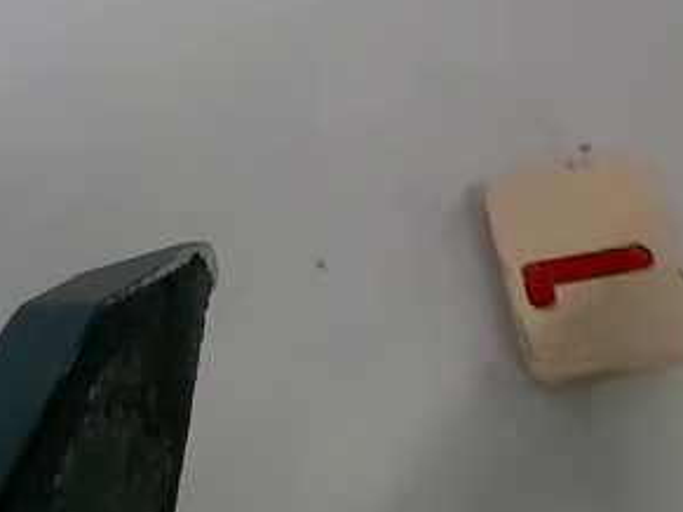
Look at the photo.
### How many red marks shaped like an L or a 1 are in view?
There is one.

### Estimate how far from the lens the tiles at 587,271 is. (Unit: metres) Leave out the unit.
0.144

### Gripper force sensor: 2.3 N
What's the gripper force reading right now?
The gripper force sensor reads 2.3 N.

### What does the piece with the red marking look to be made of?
Light-coloured wood, by the look of it

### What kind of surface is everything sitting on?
Plain whitish-grey flat surface

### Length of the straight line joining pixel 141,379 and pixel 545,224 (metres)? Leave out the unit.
0.084

